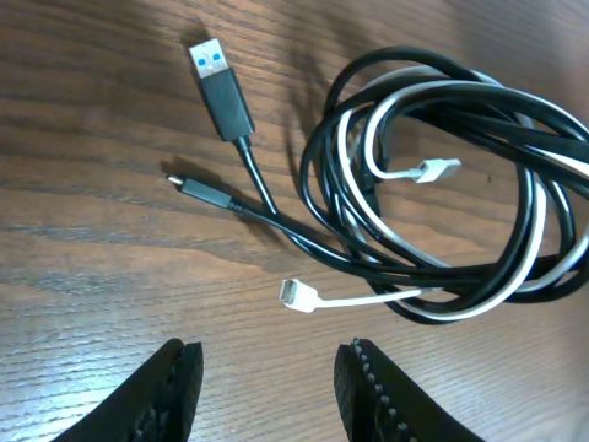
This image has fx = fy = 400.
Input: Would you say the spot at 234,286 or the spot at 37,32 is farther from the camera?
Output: The spot at 234,286.
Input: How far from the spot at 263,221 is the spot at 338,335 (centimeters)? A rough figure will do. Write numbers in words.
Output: Eight centimetres.
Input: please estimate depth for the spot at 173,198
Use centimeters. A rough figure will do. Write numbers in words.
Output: Sixteen centimetres.
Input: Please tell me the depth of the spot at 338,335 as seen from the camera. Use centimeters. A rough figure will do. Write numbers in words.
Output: Twenty-two centimetres.
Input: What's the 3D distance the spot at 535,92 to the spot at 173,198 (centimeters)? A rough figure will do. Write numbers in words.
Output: Thirty-one centimetres.
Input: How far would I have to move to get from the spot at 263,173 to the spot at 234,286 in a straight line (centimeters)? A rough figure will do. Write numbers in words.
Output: Five centimetres.
